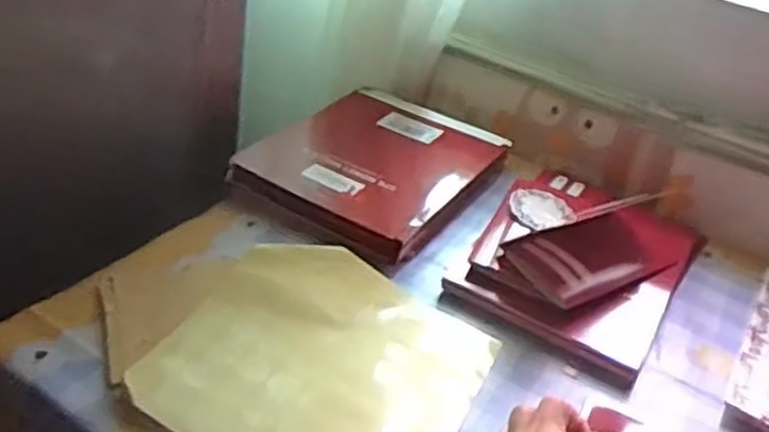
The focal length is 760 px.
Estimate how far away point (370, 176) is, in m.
0.80
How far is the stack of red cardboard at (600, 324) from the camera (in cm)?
72.9
